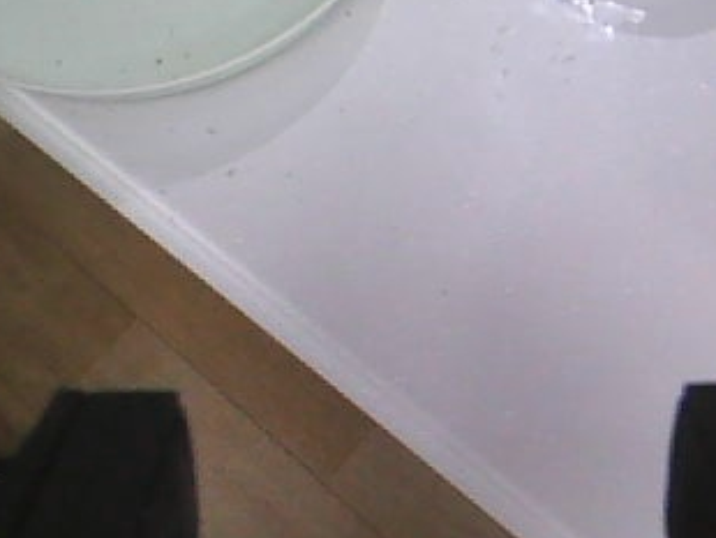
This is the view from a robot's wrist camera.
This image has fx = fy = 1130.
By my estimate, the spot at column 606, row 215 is 34.1cm from the camera.
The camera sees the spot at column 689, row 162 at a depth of 34.4cm.
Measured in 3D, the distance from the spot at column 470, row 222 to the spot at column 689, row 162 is 7.1cm.
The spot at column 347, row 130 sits 35.1cm from the camera.
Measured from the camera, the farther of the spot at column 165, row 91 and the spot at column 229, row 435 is the spot at column 229, row 435.
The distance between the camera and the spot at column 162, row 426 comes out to 10.6cm.
